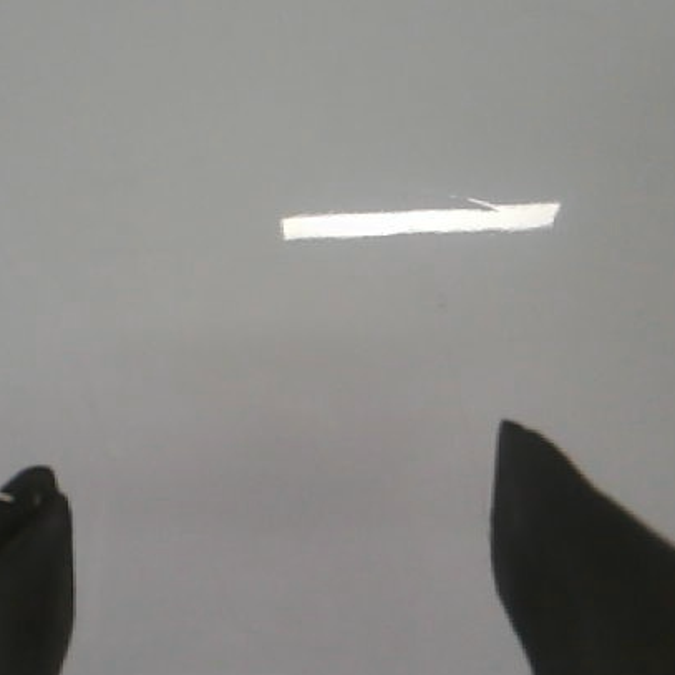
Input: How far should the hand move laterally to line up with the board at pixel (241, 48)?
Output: It's 2 cm to the left.
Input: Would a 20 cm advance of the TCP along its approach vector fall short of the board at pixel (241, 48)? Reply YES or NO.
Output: YES
